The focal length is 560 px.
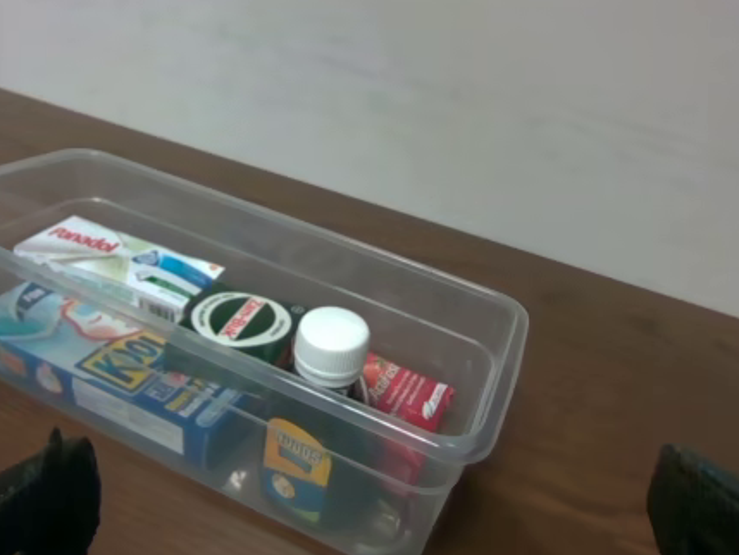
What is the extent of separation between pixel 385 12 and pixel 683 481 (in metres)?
0.54

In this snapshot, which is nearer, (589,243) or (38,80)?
(589,243)

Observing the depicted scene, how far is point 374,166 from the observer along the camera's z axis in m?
0.61

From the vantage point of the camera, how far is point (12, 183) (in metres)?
0.34

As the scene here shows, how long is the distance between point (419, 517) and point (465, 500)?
83mm

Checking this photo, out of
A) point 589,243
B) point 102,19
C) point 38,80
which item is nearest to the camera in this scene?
point 589,243

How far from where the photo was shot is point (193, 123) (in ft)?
2.19

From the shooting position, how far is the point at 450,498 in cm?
31.1

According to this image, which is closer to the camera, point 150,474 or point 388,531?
point 388,531

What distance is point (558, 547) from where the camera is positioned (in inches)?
11.59

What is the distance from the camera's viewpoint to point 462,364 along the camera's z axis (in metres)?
0.33

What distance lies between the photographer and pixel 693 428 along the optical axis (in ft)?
1.31

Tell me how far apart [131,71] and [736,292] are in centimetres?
70.5

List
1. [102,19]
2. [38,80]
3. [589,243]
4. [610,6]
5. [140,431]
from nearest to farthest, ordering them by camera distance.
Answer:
1. [140,431]
2. [610,6]
3. [589,243]
4. [102,19]
5. [38,80]

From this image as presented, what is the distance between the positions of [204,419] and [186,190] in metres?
0.17

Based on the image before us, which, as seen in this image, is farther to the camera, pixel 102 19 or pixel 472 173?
pixel 102 19

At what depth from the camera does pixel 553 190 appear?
0.56 metres

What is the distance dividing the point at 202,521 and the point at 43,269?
0.14 m

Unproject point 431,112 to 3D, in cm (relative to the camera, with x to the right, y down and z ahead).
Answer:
(6.3, -16.7, 56.8)

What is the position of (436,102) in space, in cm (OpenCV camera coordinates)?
(6.8, -17.6, 56.2)

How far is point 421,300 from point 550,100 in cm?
30.2

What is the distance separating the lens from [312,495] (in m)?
0.26

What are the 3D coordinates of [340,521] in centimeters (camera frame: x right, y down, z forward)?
(-1.3, 11.3, 25.8)
